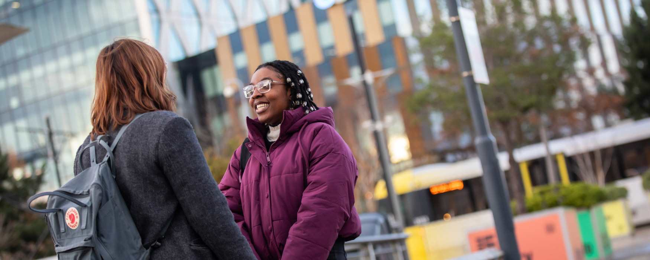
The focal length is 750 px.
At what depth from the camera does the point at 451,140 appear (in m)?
42.3

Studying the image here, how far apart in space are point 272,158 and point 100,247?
912mm

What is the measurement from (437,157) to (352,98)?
18.9ft

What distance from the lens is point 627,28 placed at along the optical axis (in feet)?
153

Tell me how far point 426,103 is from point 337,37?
22.6 metres

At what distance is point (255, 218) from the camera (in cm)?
305

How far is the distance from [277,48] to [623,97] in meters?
21.0

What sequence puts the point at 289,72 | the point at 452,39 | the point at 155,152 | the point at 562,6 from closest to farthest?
the point at 155,152
the point at 289,72
the point at 452,39
the point at 562,6

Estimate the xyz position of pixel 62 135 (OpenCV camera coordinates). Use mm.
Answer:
(-15965, 350, 45594)

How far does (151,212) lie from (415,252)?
937 inches

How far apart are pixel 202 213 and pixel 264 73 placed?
892mm

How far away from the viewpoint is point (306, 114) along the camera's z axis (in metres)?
3.17

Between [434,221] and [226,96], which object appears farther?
[226,96]

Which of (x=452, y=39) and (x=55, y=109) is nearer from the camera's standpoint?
(x=452, y=39)

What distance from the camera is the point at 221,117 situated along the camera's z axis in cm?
4722

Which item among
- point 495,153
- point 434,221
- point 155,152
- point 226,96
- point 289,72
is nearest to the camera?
point 155,152

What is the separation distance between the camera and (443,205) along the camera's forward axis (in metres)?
32.8

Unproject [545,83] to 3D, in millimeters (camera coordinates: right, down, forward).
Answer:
(6841, -1456, 23250)

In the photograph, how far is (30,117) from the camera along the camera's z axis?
5028 centimetres

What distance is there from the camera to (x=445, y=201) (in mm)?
32781

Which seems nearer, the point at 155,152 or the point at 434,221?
the point at 155,152

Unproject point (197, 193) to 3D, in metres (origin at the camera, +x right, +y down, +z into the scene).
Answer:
(-0.44, 0.22, 2.61)

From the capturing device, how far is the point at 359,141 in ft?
135
